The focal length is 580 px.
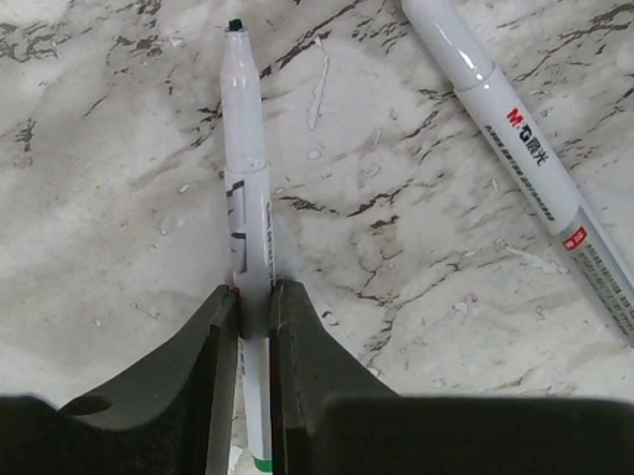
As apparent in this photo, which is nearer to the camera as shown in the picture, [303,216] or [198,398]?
[198,398]

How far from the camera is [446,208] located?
0.14 metres

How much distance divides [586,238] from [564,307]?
0.104 ft

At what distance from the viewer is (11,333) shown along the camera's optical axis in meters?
0.15

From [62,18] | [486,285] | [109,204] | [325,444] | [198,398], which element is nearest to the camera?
[325,444]

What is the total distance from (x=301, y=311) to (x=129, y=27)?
0.07m

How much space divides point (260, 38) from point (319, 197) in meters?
0.04

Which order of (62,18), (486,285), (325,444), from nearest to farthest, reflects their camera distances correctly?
(325,444)
(62,18)
(486,285)

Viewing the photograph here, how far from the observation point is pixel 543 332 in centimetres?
16.7

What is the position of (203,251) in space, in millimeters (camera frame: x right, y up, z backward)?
(-28, -3, -142)

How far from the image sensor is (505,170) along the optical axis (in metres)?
0.14

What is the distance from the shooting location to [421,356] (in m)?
0.17

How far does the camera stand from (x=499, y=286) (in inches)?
6.18

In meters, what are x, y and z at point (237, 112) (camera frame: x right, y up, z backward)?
(-0.017, 0.027, -0.121)

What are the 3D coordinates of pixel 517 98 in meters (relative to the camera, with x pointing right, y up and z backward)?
(0.042, 0.029, -0.122)

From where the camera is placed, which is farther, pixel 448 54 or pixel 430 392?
pixel 430 392

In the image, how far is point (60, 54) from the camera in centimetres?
11.4

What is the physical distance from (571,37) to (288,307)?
3.26 inches

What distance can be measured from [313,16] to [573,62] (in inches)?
2.26

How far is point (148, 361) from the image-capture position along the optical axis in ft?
0.30

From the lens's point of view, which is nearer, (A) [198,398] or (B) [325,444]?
(B) [325,444]

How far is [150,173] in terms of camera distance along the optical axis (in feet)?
0.43

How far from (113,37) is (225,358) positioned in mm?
68
